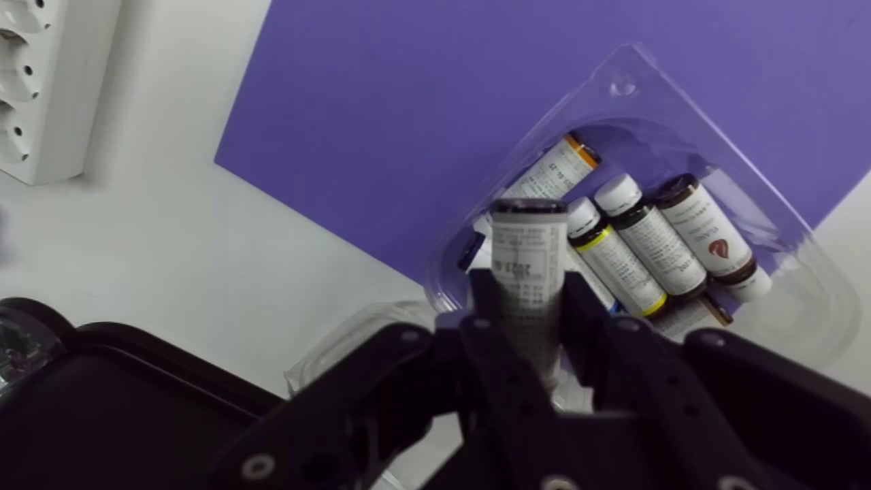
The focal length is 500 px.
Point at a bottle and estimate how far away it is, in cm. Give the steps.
Position in the image: (642, 226)
Edges: (607, 183), (697, 294)
Apparent span = √((697 − 607)² + (294 − 183)²) = 143 px
Real span ≈ 8.1 cm
Distance = focal length × real span / apparent span = 500 × 8.1 / 143 = 28.3 cm
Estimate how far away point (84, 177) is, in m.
0.347
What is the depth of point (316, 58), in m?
0.290
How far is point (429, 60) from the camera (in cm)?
28.0
